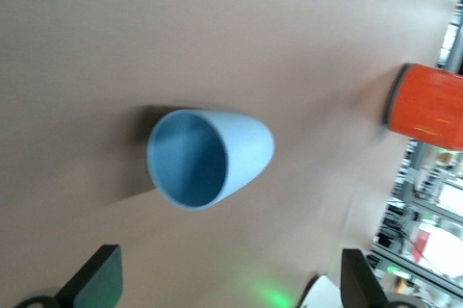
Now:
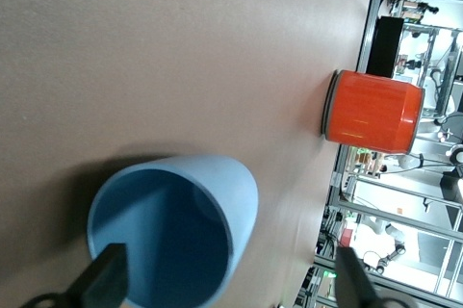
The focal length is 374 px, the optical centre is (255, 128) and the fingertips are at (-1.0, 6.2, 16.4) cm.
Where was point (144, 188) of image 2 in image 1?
[188, 124]
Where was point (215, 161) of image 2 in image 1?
[241, 118]
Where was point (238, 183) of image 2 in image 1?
[254, 138]
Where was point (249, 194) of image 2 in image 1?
[262, 150]
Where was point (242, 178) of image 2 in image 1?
[259, 136]
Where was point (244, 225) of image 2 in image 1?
[247, 168]
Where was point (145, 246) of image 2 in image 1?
[187, 162]
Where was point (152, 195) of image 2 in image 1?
[193, 130]
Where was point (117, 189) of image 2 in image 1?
[170, 120]
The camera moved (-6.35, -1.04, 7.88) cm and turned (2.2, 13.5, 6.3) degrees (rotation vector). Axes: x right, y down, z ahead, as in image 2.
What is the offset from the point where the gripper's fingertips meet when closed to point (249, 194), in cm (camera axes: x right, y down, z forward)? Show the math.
Same point in image 1: (262, 150)
Lens distortion: small
Corrected for the turn = (262, 150) rotated by (-2.2, -13.5, -6.3) degrees = (176, 169)
Shift in x = 176 - 249 = -73 px
Pixels from centre = 176 - 255 = -79 px
Depth = (focal length * move right - pixels from centre * move ahead) / shift = (374 * (-6.35) - (-79) * 7.88) / (-73) = (-2374.9 - (-622.52)) / (-73) = -1752.38 / (-73) = 24.0 cm
Right of the camera = (x - centre x) * depth / focal length = (249 - 255) * 24.0 / 374 = -0.4 cm
Down from the camera = (y - centre y) * depth / focal length = (194 - 128) * 24.0 / 374 = 4.2 cm
From the fingertips = (right, down, depth) - fingertips = (-0.4, 4.2, 24.0) - (-1.0, 6.2, 16.4) = (0.6, -2.0, 7.6) cm
Between the fingers? no
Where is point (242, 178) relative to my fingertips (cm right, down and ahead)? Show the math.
Same point in image 1: (259, 136)
Lens distortion: small
Corrected for the turn = (259, 136) rotated by (-2.2, -13.5, -6.3) degrees = (171, 155)
Shift in x = 171 - 242 = -71 px
Pixels from centre = 171 - 255 = -84 px
Depth = (focal length * move right - pixels from centre * move ahead) / shift = (374 * (-6.35) - (-84) * 7.88) / (-71) = (-2374.9 - (-661.92)) / (-71) = -1712.98 / (-71) = 24.1 cm
Right of the camera = (x - centre x) * depth / focal length = (242 - 255) * 24.1 / 374 = -0.8 cm
Down from the camera = (y - centre y) * depth / focal length = (178 - 128) * 24.1 / 374 = 3.2 cm
From the fingertips = (right, down, depth) - fingertips = (-0.8, 3.2, 24.1) - (-1.0, 6.2, 16.4) = (0.2, -3.0, 7.7) cm
Between the fingers? no
